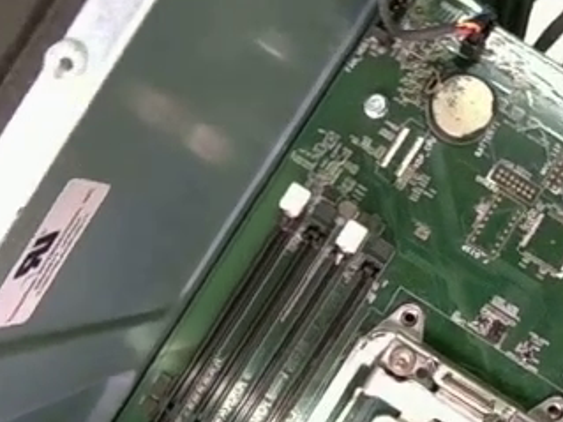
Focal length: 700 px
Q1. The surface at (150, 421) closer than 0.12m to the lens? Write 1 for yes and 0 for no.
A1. 0

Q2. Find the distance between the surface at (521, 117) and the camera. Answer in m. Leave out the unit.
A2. 0.22

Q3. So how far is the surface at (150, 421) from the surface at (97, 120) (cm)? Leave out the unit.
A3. 14

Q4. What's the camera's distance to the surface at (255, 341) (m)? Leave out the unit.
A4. 0.23

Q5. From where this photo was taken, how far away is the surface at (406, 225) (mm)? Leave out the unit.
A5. 225

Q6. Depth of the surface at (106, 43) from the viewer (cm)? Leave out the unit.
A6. 9

